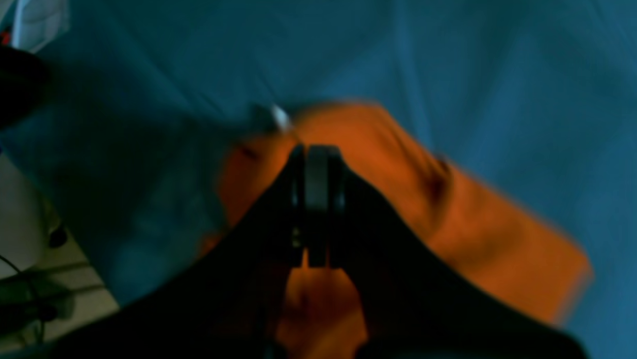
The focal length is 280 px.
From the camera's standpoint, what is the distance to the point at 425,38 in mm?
204

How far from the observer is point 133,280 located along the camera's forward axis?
9.32 inches

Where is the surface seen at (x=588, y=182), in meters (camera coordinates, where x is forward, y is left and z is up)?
(0.170, -0.166, -0.002)

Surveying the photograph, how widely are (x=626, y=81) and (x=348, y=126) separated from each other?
17.8 cm

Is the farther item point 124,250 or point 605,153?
point 124,250

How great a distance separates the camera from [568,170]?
0.173m

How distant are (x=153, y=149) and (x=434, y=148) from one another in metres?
0.229

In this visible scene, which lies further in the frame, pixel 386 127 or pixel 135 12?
pixel 135 12

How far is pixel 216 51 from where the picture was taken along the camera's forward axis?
243mm

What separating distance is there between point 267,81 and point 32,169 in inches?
10.09

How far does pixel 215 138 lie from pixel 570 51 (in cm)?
26.1

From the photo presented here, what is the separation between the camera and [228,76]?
0.237 metres

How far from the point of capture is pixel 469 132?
7.44 inches

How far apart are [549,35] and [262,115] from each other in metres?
0.210

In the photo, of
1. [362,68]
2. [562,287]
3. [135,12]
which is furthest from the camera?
[135,12]

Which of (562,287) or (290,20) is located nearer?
(562,287)

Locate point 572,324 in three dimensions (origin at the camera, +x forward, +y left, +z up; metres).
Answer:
(0.161, -0.149, -0.085)

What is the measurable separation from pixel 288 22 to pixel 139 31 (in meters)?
0.148

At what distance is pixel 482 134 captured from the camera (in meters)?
0.187

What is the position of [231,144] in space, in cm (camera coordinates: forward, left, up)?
(23.0, 7.0, 2.8)

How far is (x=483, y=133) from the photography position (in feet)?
0.614

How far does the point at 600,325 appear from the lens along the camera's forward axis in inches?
6.21

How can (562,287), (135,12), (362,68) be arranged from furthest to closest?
1. (135,12)
2. (362,68)
3. (562,287)
